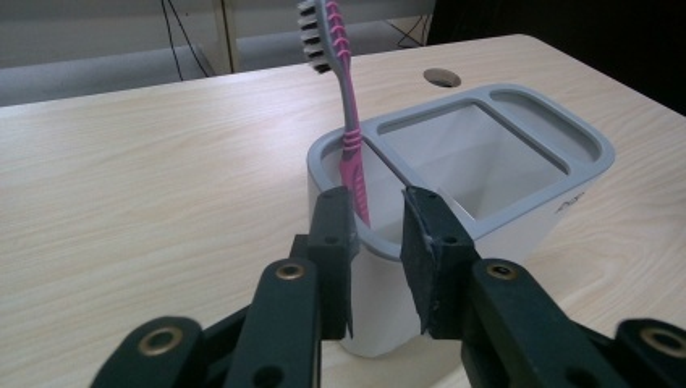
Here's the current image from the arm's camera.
1. Out of the spot at [583, 199] and the spot at [282, 49], which is closer in? Format: JSON
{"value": "spot at [583, 199]"}
2. Find the distance between the spot at [188, 133] and the camera. (Unit: meters) Format: JSON
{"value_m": 0.327}
3. Hey, which is nearer the camera, the spot at [149, 28] or the spot at [154, 243]? Format: JSON
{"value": "spot at [154, 243]"}
4. what is distance of the spot at [201, 162] to the camera
(Unit: meters) Format: JSON
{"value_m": 0.301}
5. Tell me if the spot at [81, 177] is nearer to the camera than 0.4 metres. Format: JSON
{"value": true}
